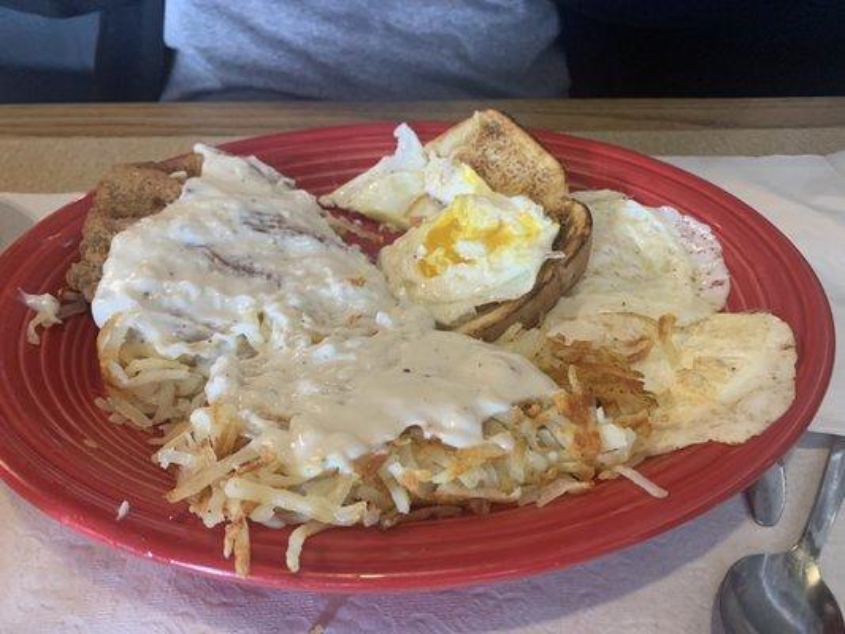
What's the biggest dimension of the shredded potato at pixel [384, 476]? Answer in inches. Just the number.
6.6
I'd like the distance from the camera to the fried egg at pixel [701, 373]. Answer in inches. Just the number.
20.9
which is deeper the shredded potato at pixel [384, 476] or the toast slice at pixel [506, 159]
toast slice
